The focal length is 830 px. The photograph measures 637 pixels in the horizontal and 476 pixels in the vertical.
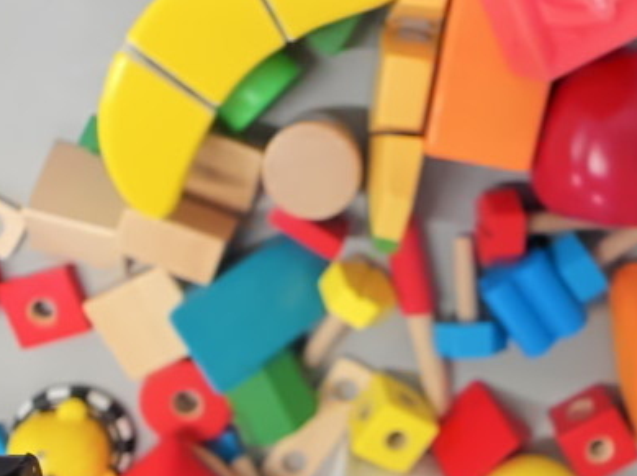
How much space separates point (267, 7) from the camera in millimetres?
325

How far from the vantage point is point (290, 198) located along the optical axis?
0.366 m

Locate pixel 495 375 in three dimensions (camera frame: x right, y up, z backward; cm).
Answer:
(9.2, -7.2, -42.5)

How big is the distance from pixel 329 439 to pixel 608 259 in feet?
0.564

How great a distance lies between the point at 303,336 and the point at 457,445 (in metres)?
0.096

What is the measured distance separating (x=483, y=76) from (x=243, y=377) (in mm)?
171

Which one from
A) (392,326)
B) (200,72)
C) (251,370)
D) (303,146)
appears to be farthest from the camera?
(392,326)

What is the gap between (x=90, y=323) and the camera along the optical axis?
0.425 meters

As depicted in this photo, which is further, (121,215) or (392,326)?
(392,326)

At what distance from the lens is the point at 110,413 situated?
17.24 inches

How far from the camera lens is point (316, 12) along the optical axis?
32.4 cm

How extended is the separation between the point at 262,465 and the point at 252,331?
0.099 m

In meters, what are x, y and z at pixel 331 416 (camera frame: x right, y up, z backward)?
(0.007, -0.093, -0.433)

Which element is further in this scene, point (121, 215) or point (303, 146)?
point (121, 215)

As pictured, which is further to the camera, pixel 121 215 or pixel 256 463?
pixel 256 463

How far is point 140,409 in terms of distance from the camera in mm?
430

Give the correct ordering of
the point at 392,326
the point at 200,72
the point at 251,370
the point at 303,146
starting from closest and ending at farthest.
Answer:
the point at 200,72 < the point at 303,146 < the point at 251,370 < the point at 392,326

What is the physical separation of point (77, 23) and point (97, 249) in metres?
0.103

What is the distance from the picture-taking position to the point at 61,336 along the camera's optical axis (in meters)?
0.426

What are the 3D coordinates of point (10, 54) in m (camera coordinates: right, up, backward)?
(-0.139, 0.083, -0.402)

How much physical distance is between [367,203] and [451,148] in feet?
0.238

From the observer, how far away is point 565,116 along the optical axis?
0.329 metres

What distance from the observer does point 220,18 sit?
0.318 metres
